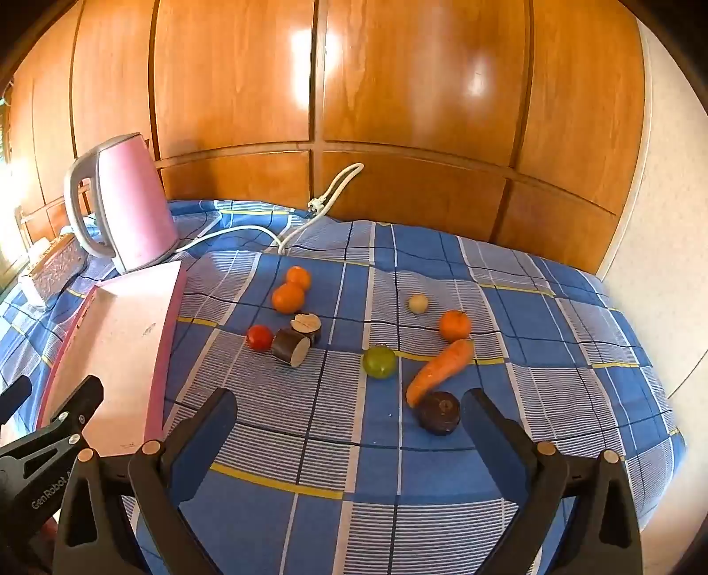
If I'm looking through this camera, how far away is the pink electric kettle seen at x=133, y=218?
I'd estimate 32.2 centimeters.
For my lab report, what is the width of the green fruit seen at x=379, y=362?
3.4 centimeters, roughly.
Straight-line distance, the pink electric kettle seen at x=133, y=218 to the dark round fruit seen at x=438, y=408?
About 49.9 centimeters apart.
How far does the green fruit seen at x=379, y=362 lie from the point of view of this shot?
25.6 centimeters from the camera.
